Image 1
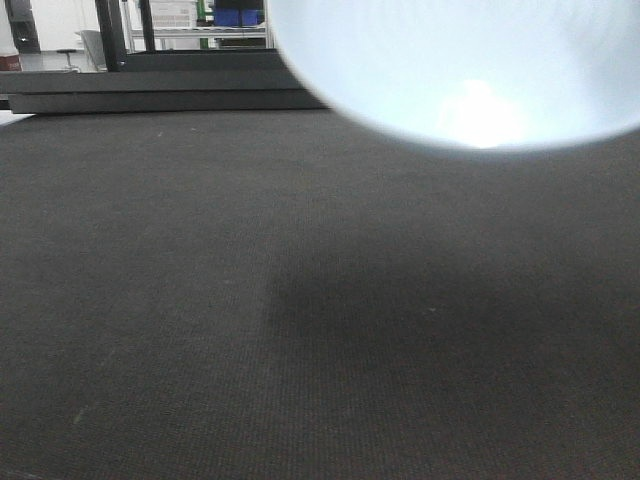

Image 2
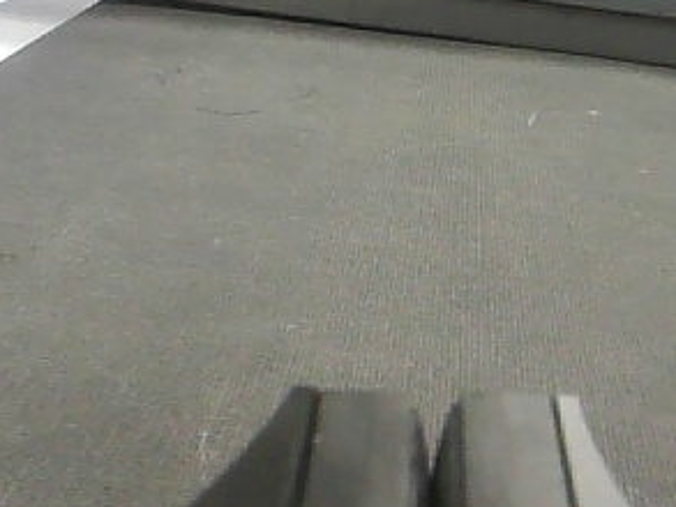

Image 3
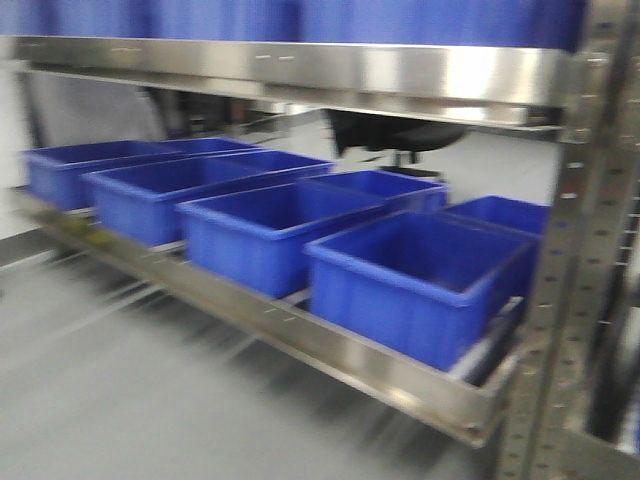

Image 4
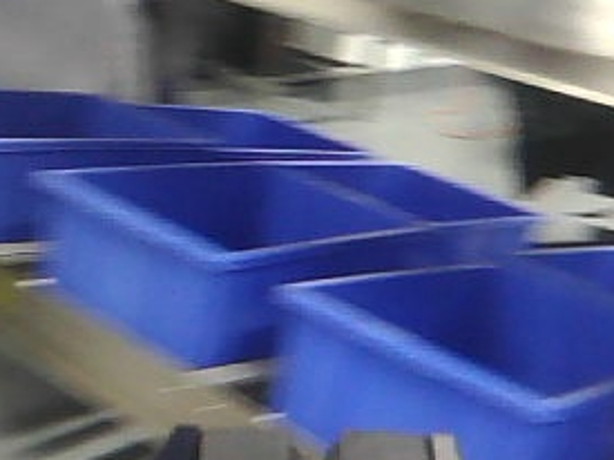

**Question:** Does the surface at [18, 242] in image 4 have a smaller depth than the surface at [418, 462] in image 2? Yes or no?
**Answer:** no

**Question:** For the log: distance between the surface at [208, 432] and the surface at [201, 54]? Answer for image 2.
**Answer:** 51.8 cm

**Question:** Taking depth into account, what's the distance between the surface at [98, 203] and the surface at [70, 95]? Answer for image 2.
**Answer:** 19.2 cm

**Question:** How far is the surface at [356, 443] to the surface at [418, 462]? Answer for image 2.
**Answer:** 0.6 cm

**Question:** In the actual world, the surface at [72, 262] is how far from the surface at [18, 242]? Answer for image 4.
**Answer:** 17.8 cm

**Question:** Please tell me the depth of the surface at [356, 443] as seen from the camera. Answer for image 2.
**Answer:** 10.4 cm

